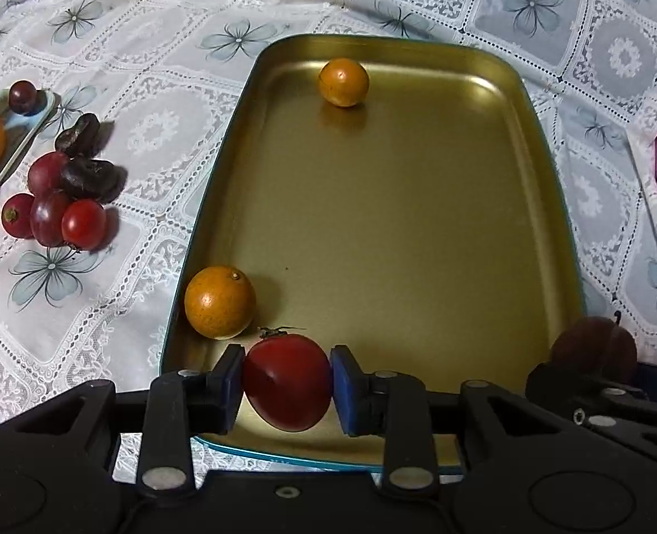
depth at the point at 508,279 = 0.243 m.
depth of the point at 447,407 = 0.095 m.
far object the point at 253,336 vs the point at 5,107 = The point at 5,107.
